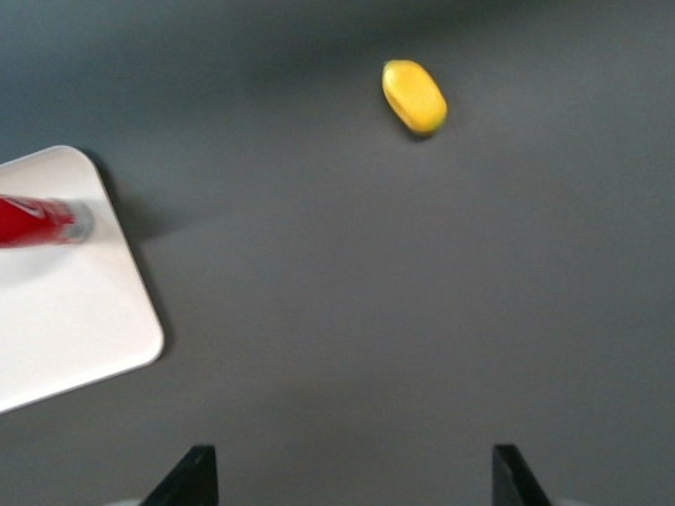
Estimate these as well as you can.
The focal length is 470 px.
Input: The bottle: lateral and vertical shift needed to align the TCP, in inches?
Output: To aim the arm at the bottle, jog it 12.5 inches to the left and 3.2 inches up.
Input: Is the bottle still farther away than 5 inches along the line the tool tip is pointing? True or false?
Output: true
